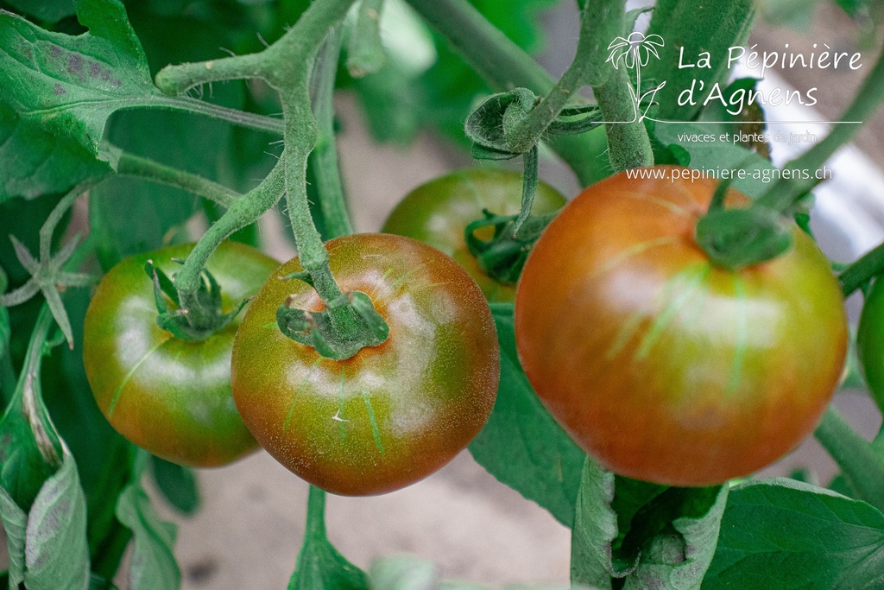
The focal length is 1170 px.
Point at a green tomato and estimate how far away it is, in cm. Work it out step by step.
Position in the image: (378, 382)
Edge pixels: (259, 440), (484, 300)
Span in pixels = √((484 − 259)² + (440 − 300)²) = 265 px
True span ≈ 6.2 cm
Depth = focal length × true span ÷ span in pixels = 1170 × 6.2 ÷ 265 = 27.4 cm
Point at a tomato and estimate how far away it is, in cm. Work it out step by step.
Position in the image: (674, 337)
Edge pixels: (528, 260), (820, 411)
Span in pixels = √((820 − 528)² + (411 − 260)²) = 329 px
True span ≈ 6.3 cm
Depth = focal length × true span ÷ span in pixels = 1170 × 6.3 ÷ 329 = 22.4 cm
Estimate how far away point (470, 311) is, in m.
0.28
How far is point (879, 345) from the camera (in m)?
0.28
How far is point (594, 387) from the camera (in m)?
0.23
